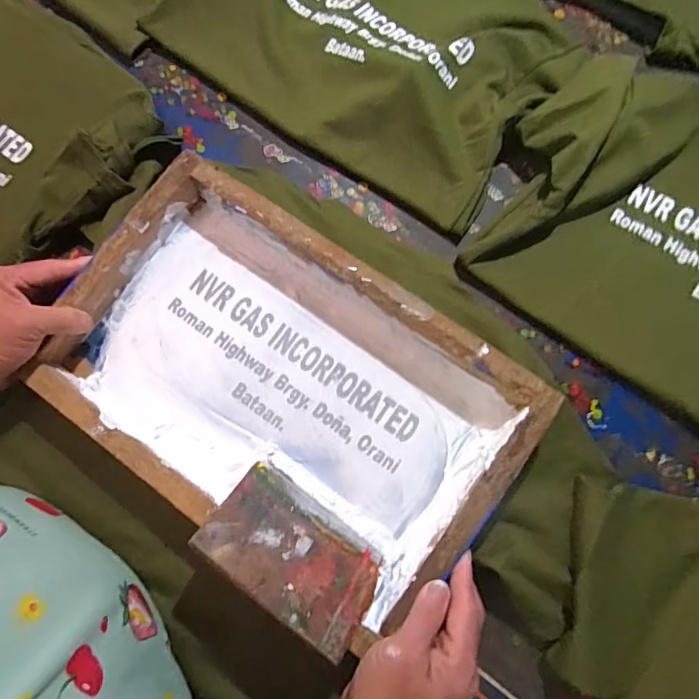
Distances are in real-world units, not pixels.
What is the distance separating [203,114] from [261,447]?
405 millimetres

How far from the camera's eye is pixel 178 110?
0.553 meters

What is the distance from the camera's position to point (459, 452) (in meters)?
0.456

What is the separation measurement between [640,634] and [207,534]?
0.380m

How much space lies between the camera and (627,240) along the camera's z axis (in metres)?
0.534

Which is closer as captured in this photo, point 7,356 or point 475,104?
point 7,356

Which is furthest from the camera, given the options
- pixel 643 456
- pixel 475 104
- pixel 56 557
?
pixel 475 104

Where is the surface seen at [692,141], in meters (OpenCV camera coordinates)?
(0.367, -0.225, 0.546)

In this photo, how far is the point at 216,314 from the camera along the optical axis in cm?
47.5

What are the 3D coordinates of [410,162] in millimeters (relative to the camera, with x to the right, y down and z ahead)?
(64, -207, 529)

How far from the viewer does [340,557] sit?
1.305 feet

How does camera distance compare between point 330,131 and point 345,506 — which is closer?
point 345,506

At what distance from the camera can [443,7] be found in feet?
1.955

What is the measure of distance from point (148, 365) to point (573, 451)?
423 millimetres

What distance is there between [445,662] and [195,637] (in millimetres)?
218

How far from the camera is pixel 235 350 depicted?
46.8cm

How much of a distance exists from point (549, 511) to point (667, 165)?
0.410 m

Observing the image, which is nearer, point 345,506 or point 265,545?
point 265,545

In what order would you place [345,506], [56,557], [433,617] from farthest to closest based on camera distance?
[345,506], [433,617], [56,557]

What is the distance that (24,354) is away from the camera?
0.387m

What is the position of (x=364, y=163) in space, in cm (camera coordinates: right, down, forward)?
(1.5, -21.1, 53.6)

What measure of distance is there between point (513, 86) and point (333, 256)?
1.002ft

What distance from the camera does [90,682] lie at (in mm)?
269
